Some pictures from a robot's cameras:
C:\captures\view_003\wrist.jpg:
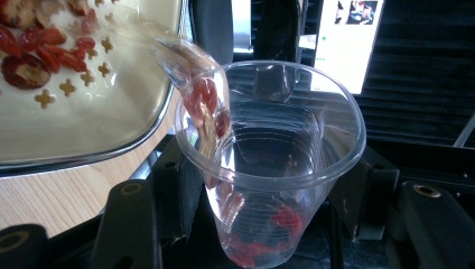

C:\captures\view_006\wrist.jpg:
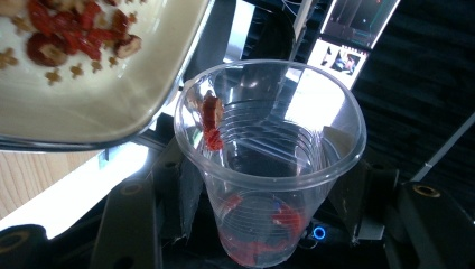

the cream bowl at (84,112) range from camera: 11cm.
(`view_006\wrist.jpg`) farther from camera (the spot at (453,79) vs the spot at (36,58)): The spot at (453,79).
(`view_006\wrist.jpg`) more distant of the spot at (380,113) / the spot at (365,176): The spot at (380,113).
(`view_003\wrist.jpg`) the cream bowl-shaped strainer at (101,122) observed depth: 11cm.
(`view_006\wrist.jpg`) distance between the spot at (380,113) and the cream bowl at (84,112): 265cm.
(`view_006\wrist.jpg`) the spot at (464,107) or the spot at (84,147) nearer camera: The spot at (84,147).
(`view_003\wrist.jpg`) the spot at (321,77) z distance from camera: 10cm.
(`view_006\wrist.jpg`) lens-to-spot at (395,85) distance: 216cm.
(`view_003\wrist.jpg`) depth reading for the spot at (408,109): 237cm.
